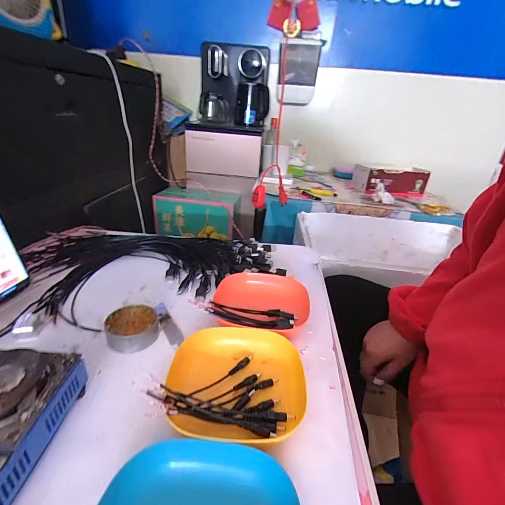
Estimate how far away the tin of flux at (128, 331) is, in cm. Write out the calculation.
Edge pixels: (103, 328), (159, 328)
Physical size ≈ 7.3 cm
Size in pixels = 159 - 103 = 56 px
Focal length ≈ 290 px
Distance = focal length × physical size / size in pixels = 290 × 7.3 / 56 = 37.8 cm
